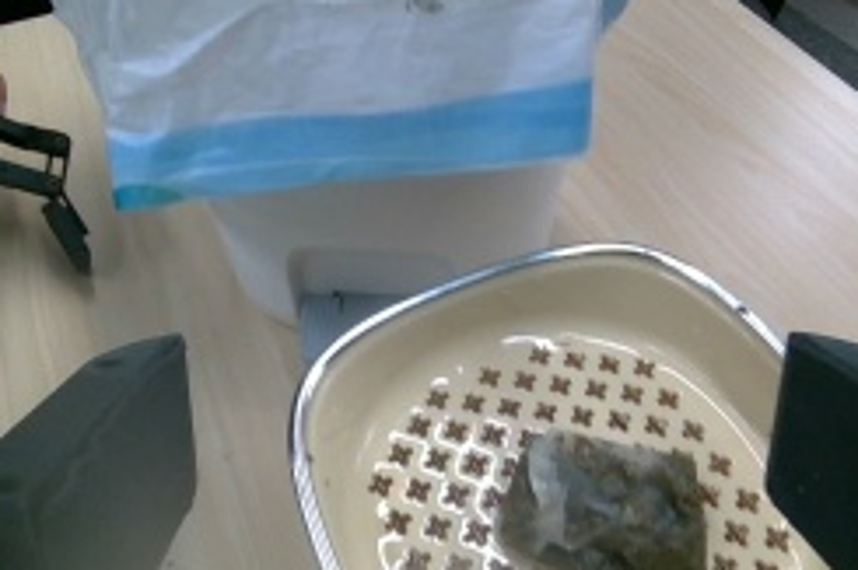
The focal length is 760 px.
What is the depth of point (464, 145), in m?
0.206
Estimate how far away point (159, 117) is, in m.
0.219
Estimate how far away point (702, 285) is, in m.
0.232
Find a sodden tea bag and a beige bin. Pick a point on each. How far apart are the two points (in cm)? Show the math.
Sodden tea bag: at (600, 508), depth ≈ 20.3 cm
Beige bin: at (386, 236), depth ≈ 31.0 cm
Gap in the image plane ≈ 10.5 cm
Depth gap = 31.0 - 20.3 = 10.7 cm
Straight-line distance = sqrt(gap in the image plane^2 + depth gap^2) = sqrt(10.5^2 + 10.7^2) = 15.0 cm
